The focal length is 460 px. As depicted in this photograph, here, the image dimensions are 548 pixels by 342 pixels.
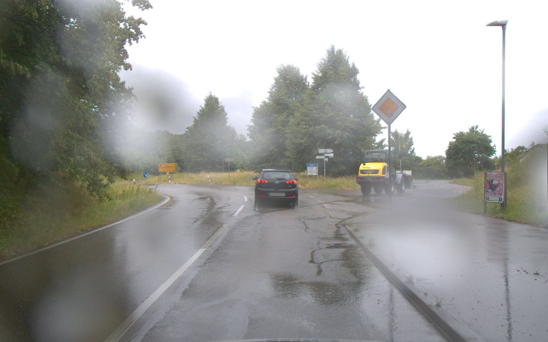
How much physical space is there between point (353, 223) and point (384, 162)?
1370 centimetres

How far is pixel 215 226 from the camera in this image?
12.3 metres

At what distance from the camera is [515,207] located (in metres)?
13.3

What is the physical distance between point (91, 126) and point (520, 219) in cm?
1255

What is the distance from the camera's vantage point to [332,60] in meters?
11.0

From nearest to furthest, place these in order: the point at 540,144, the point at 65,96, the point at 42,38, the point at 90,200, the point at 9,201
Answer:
the point at 42,38 → the point at 65,96 → the point at 9,201 → the point at 540,144 → the point at 90,200

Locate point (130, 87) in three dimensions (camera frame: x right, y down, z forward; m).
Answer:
(-5.64, -2.93, 17.49)

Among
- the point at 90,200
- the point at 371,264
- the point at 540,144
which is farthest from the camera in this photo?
the point at 90,200

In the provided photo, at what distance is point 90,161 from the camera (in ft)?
45.5

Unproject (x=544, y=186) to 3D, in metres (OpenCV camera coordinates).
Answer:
(7.30, 0.49, 12.64)

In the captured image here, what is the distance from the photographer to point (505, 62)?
13.3 m

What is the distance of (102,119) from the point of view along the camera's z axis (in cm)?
1678

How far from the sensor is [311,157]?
136 ft

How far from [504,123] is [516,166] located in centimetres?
729

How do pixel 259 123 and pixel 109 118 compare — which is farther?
pixel 259 123

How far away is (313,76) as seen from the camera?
4369 centimetres

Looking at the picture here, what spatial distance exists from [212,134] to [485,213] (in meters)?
55.5

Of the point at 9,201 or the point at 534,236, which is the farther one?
the point at 9,201

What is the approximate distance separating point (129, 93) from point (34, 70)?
8748 mm

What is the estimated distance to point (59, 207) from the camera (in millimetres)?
15570

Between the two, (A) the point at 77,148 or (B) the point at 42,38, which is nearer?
(B) the point at 42,38

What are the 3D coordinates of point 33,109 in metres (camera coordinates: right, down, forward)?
(-6.00, -1.37, 11.30)

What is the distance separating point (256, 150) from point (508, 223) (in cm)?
3950
